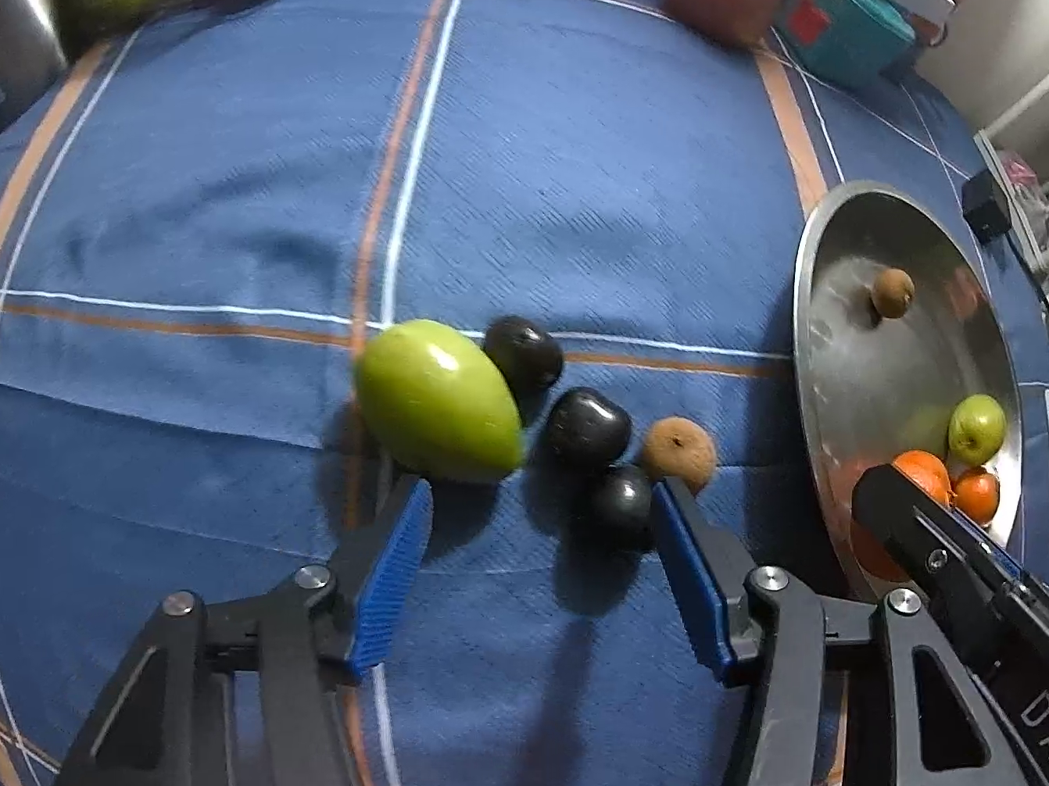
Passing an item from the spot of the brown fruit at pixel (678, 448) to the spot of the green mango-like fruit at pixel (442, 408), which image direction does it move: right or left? Left.
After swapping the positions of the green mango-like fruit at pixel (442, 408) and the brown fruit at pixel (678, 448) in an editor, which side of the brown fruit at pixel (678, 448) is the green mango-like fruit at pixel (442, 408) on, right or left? Right.
